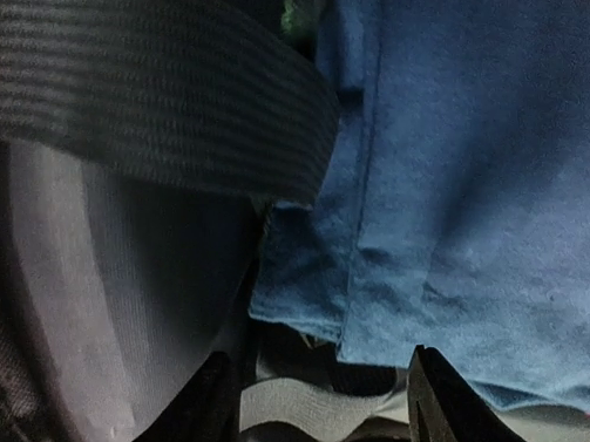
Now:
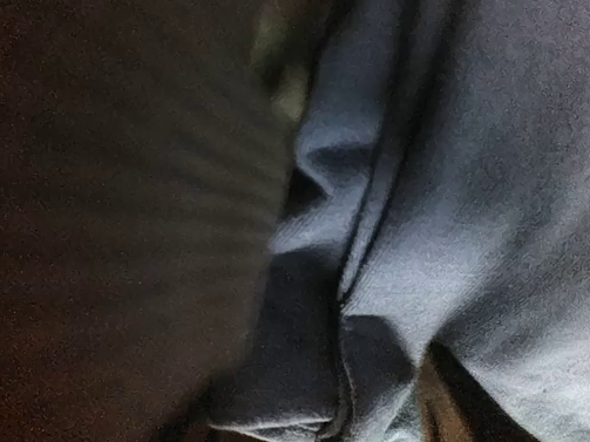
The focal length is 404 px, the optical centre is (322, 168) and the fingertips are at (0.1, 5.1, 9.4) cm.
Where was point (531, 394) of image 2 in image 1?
[540, 301]
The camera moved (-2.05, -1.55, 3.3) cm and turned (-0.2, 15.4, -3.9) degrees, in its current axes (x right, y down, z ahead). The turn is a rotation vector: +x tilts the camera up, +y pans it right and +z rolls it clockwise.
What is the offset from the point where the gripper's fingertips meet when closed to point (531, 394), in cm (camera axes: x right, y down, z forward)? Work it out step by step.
Same point in image 1: (540, 301)
Lens distortion: too large to triangulate
Depth by eye ≈ 7.8 cm
Right of the camera ≈ 5.0 cm
Down from the camera ≈ 5.4 cm
Offset = (right, down, depth) − fingertips = (5.0, 5.4, 7.8) − (0.1, 5.1, 9.4) = (4.9, 0.3, -1.6) cm
Between the fingers? maybe
